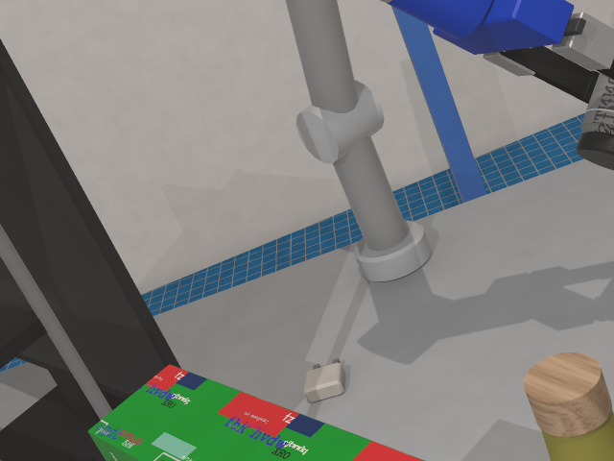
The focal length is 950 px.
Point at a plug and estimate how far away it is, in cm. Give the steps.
Pixel: (324, 381)
Endpoints: (304, 386), (345, 375)
Size in the image = √((345 - 304)² + (386 - 375)²) = 42 px
Physical size ≈ 4.2 cm
Depth = focal length × physical size / size in the image = 950 × 4.2 / 42 = 95.0 cm
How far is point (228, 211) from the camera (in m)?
3.078
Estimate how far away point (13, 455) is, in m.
1.074
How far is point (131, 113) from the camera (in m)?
2.919
